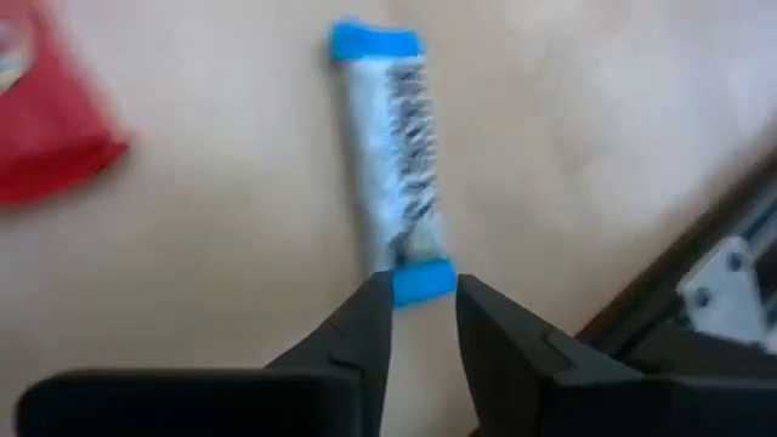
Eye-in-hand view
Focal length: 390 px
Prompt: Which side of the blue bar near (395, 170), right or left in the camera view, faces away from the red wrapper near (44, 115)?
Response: right

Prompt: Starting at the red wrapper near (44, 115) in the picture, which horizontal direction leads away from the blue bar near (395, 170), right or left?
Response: left

